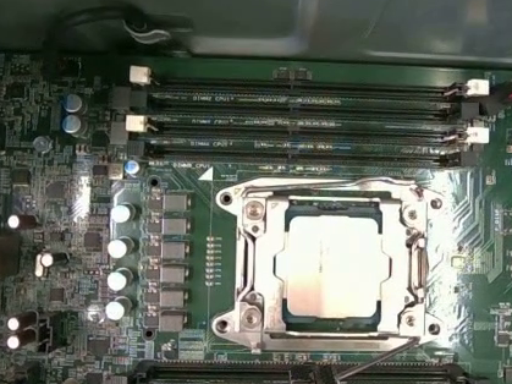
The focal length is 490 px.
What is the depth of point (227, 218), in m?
0.213
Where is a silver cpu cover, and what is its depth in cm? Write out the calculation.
Pixel: (330, 279)
Endpoints: (236, 264), (424, 264)
Size in pixels = 424 - 236 = 188 px
Physical size: about 8.2 cm
Depth = focal length * physical size / size in pixels = 490 * 8.2 / 188 = 21.4 cm
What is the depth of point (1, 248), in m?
0.195
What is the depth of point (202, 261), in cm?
21.2
